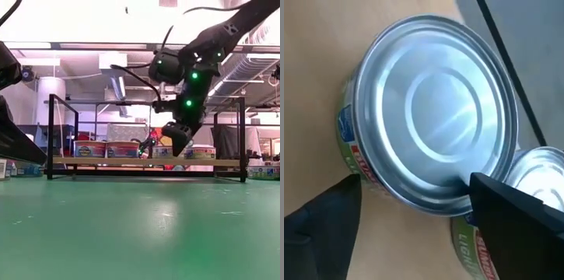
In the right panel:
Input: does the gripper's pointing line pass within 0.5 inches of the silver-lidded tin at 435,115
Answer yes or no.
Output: no
